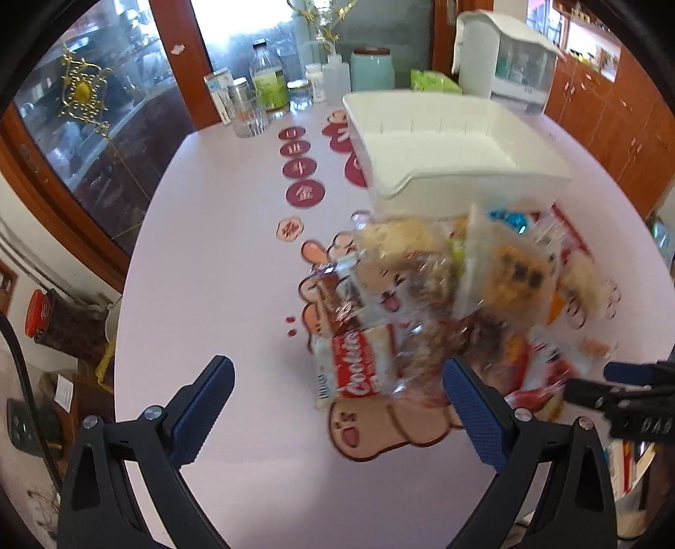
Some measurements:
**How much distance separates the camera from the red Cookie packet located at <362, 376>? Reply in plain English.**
The camera is 21.3cm from the red Cookie packet located at <362, 376>.

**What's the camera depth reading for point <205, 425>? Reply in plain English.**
That's 7.7cm.

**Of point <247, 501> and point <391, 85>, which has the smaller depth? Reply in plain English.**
Point <247, 501>, it seems.

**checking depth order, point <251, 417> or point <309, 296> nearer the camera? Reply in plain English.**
That would be point <251, 417>.

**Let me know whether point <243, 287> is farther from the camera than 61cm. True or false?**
False

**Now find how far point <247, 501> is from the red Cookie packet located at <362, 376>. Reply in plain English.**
About 17.2cm, straight-line.

